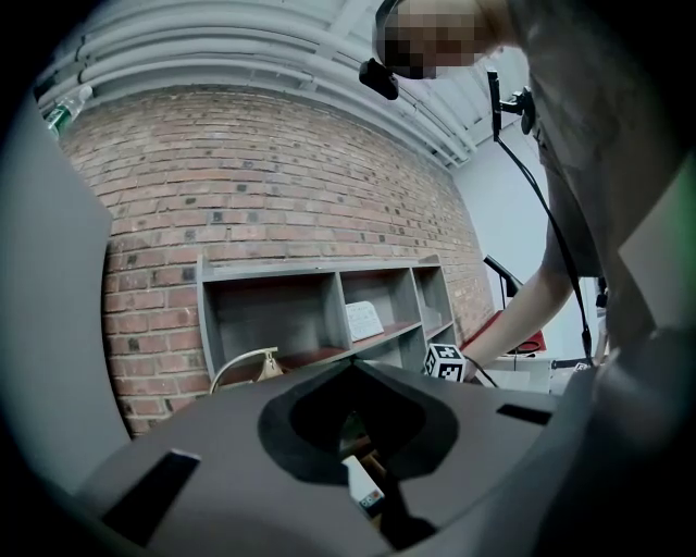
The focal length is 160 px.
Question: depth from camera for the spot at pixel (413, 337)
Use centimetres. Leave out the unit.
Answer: 59.1

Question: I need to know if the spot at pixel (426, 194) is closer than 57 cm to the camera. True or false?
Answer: false

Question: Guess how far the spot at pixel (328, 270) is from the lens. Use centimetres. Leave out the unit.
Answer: 41.2

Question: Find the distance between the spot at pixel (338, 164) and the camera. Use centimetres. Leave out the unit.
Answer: 72.4

